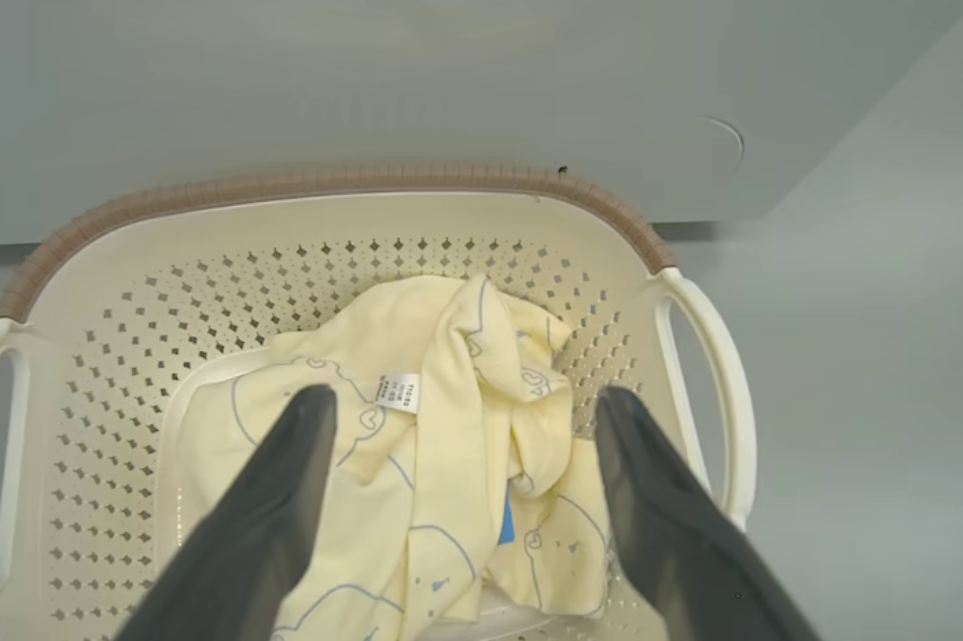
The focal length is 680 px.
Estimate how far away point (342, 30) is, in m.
0.259
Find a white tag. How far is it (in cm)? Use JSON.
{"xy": [396, 394], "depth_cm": 30.4}
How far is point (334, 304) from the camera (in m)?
0.367
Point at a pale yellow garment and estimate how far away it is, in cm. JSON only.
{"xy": [427, 470], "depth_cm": 29.8}
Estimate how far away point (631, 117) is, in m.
0.327
